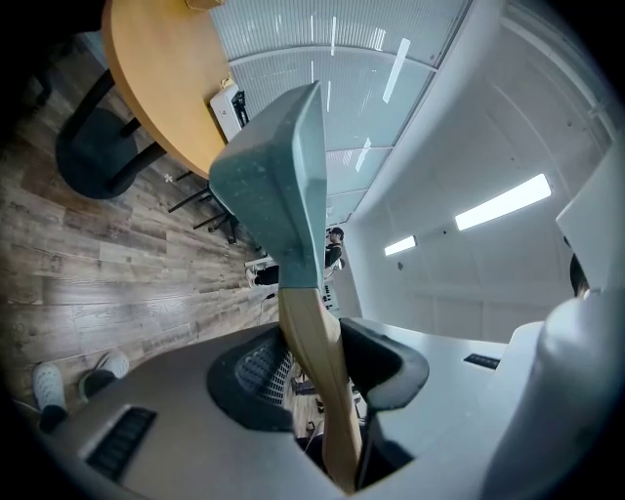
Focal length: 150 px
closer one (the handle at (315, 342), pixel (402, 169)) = the handle at (315, 342)
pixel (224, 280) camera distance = 4.6 feet
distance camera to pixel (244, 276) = 6.2 feet
